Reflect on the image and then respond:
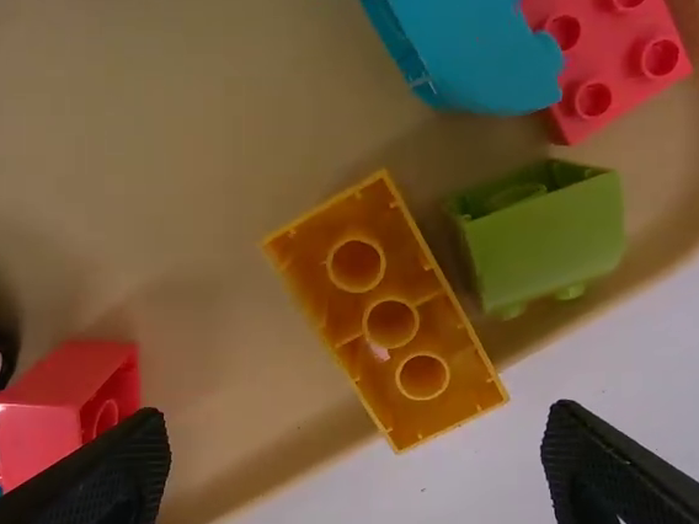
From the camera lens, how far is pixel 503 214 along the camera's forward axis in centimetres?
9.8

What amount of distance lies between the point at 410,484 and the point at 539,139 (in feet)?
0.366

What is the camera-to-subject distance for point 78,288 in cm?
13.5

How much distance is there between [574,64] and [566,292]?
0.054 m

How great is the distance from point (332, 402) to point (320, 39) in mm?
100

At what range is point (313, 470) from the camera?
0.470ft

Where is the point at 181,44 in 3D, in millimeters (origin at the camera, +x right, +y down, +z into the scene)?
(-41, -54, 117)

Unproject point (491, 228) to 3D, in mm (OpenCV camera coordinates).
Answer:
(29, -7, 99)

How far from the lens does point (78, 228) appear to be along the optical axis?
13.0 cm

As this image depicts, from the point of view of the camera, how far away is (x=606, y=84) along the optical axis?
0.107m

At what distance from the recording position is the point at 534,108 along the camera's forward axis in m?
0.092

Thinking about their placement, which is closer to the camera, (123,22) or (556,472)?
(556,472)

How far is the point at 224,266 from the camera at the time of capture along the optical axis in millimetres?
133

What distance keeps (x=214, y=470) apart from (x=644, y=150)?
0.153 m

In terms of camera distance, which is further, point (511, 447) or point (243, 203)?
point (511, 447)

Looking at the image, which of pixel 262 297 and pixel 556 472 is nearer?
pixel 556 472

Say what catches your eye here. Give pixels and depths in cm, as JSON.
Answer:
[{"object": "green brick", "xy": [544, 235], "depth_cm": 10.0}, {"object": "upside-down orange-yellow brick", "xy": [387, 315], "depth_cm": 11.6}, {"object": "blue brick", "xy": [464, 32], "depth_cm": 8.8}, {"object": "red brick", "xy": [612, 32], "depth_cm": 10.5}, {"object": "pinkish-red brick", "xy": [68, 402], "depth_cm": 11.0}]

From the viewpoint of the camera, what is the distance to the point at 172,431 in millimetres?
146
